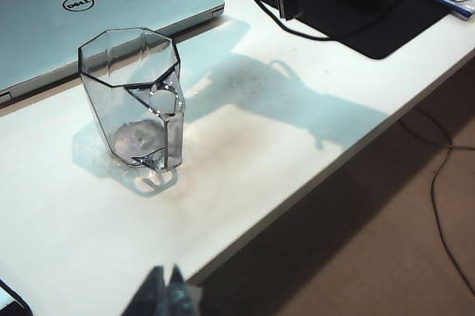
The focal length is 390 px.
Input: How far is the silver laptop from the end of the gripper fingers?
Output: 44.6 cm
